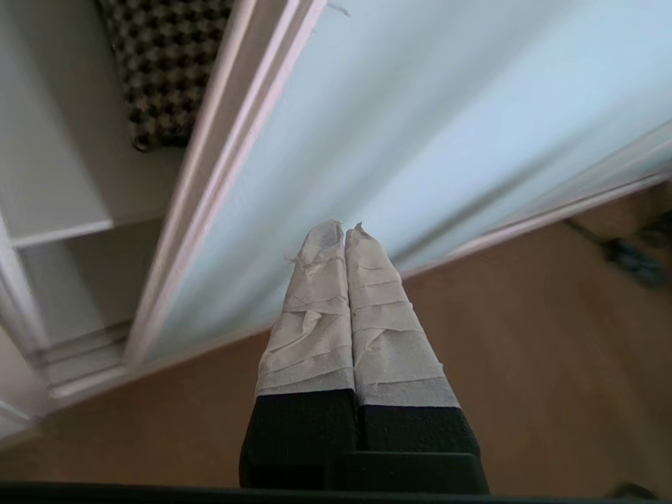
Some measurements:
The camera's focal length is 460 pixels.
camera to the spot at column 187, row 377 distance pls
Measure in m. Round it. Reply in plain English. -> I'd estimate 0.9m.
camera to the spot at column 592, row 258 distance pls
Measure in m. Round it. Reply in plain English. -> I'd estimate 1.8m.
camera to the spot at column 200, row 277 distance pls
Measure in m. Round it. Reply in plain English. -> I'd estimate 0.5m.
